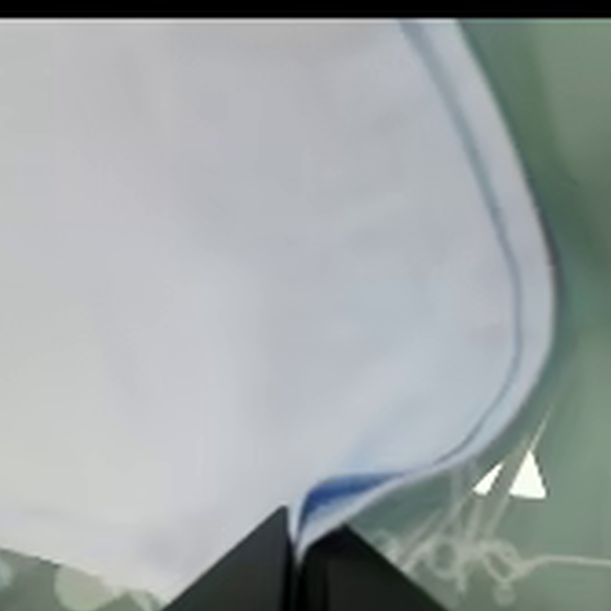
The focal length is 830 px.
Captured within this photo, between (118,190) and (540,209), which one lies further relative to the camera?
(118,190)

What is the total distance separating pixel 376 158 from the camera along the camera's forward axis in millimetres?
175

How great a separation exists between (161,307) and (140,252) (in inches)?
0.62

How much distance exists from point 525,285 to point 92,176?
0.120 m

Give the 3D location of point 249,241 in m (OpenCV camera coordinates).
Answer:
(-0.014, -0.016, 0.206)

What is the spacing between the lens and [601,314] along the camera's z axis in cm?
16.2

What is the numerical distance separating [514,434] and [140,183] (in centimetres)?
11.2

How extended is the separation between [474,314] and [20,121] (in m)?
0.137

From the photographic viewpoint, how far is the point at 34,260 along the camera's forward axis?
0.815 feet

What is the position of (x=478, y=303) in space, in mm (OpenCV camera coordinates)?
(37, 0, 178)

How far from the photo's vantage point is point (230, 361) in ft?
0.727

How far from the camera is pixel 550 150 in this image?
152 mm

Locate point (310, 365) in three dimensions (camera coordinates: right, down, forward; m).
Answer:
(0.001, 0.015, 0.212)

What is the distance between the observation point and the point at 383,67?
0.163 m

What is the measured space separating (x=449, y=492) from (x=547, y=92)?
10.4cm

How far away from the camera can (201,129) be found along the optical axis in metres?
0.196

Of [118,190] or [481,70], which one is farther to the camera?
[118,190]

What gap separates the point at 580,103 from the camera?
144 mm

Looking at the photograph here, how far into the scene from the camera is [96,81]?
0.210 m

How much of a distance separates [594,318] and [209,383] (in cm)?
10.6
